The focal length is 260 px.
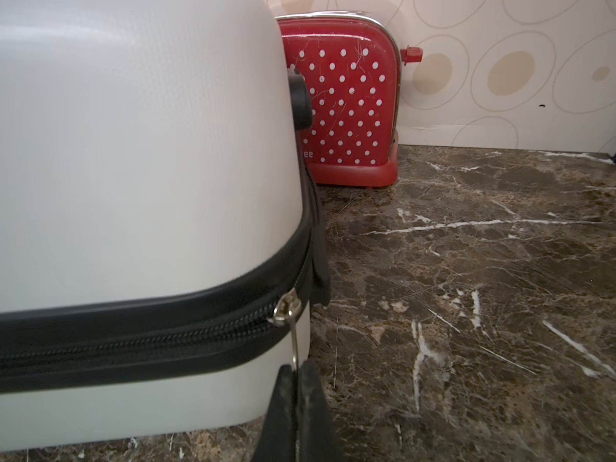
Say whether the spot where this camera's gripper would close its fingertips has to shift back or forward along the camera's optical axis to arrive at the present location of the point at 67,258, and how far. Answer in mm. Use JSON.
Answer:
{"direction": "back", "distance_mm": 18}

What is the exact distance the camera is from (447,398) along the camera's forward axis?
208 millimetres

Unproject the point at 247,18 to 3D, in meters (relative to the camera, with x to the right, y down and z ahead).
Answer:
(-0.018, -0.059, 0.076)

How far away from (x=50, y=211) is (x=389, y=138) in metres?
0.34

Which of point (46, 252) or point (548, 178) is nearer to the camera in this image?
point (46, 252)

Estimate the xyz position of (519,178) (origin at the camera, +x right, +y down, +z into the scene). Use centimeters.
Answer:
(30.7, -7.1, 38.8)

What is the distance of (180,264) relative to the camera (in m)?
0.08

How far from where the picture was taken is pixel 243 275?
9.3cm

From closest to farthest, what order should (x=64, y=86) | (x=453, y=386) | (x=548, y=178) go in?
(x=64, y=86), (x=453, y=386), (x=548, y=178)

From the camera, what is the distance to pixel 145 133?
0.07 meters

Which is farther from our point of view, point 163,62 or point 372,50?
point 372,50

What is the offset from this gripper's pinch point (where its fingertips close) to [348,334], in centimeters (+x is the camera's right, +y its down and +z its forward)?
(4.1, 4.1, 15.0)

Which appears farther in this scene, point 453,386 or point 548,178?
point 548,178

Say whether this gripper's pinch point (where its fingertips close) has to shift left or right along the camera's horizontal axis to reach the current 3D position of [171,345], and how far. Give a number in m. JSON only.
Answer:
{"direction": "left", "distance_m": 0.049}

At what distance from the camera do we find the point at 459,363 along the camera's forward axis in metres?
0.23

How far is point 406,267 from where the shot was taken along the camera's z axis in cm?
29.4

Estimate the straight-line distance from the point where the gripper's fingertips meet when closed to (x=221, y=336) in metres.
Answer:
0.03

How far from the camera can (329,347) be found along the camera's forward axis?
23.9 centimetres

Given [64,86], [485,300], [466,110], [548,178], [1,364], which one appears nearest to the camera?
[64,86]

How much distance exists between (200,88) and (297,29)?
0.28 meters

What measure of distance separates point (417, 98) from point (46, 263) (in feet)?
1.71

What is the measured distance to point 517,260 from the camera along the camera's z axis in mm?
292

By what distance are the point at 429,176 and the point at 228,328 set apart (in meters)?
0.39

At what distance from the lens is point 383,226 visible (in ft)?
1.11

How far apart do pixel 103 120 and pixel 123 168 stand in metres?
0.01

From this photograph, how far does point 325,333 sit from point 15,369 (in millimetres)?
204

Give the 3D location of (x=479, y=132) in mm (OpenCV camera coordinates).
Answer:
(303, -164, 472)
